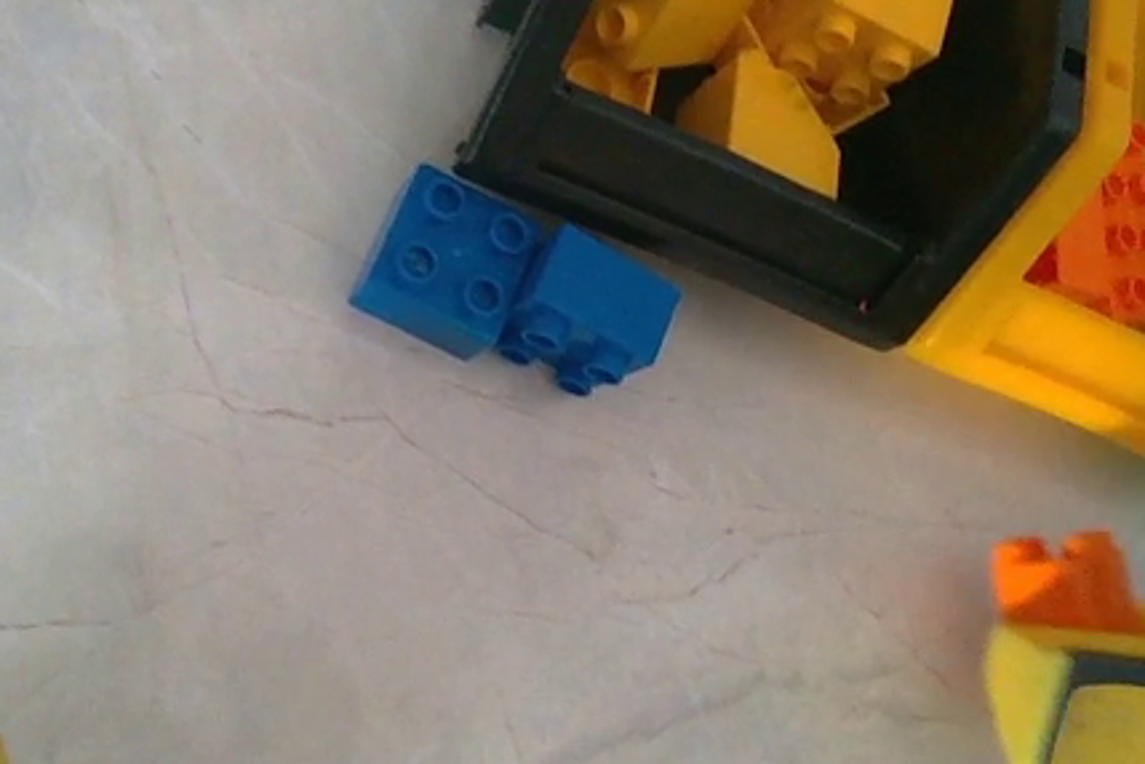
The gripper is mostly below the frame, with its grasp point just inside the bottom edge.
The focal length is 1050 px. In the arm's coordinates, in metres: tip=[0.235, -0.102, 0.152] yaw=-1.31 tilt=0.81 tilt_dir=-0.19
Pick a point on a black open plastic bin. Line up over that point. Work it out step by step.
Black open plastic bin: at (748, 215)
Going straight down, the gripper lands at: (248, 683)
Error right in the picture ≈ 0.099 m
Error up in the picture ≈ 0.101 m
Picture right, in the arm's axes = (cos(yaw), sin(yaw)) = (cos(-1.31), sin(-1.31)) = (0.258, -0.966)
Picture up, in the arm's axes = (-sin(yaw), cos(yaw)) = (0.966, 0.258)
Move = error right * picture right + error up * picture up = 0.099 * (0.258, -0.966) + 0.101 * (0.966, 0.258) = (0.123, -0.070) m
New position = tip + move = (0.235, -0.102) + (0.123, -0.070) = (0.358, -0.172) m
Length of the move = sqrt(0.123^2 + (-0.070)^2) = 0.142 m
Lined up to begin with (within 0.02 m)? 0.142 >= 0.02, so no
